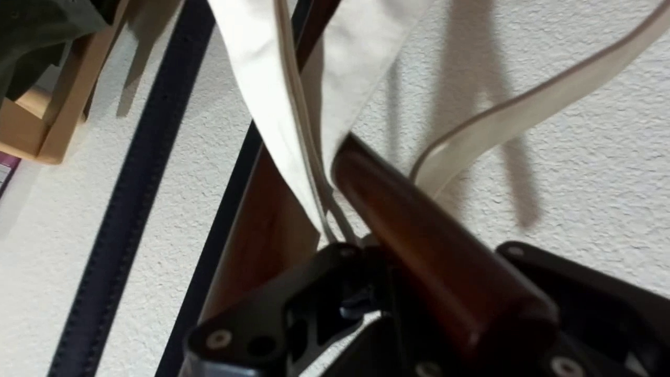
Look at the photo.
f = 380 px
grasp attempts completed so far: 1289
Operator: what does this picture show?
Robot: a close-up of a black gripper by a dark reddish-brown rod-like object and some cream-coloured strips, against a bumpy off-white wall.
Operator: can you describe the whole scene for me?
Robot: a black gripper is up close at the bottom, next to a shiny reddish-brown cylindrical piece and some pale, strap-like strips. behind them is a textured off-white wall with long dark strips running diagonally across it. part of a tan wooden frame or box with something dark green shows in the top left corner.
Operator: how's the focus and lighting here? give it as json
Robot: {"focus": "soft, with the brown cylinder and gripper blurry up close", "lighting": "bright enough to see the wall, with soft shadows on it"}
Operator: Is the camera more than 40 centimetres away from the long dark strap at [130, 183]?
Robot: nope
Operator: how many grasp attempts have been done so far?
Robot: 1289 grasp attempts
